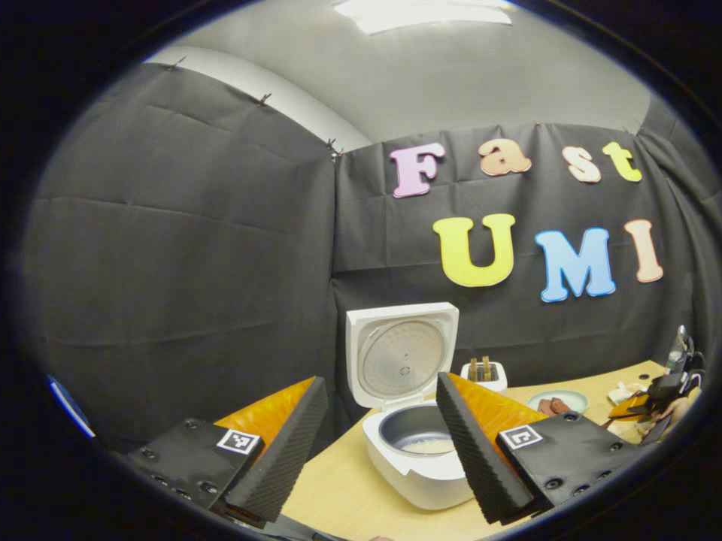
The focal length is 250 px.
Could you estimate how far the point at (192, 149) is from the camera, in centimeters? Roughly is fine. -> Estimated at 59 cm.
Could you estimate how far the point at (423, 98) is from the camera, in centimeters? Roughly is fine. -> Estimated at 204 cm.
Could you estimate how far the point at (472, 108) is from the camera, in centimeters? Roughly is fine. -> Estimated at 199 cm.
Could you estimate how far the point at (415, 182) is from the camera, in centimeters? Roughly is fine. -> Estimated at 112 cm.
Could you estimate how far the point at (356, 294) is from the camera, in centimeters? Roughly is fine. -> Estimated at 115 cm.
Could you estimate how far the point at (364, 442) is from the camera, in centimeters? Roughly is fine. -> Estimated at 51 cm.
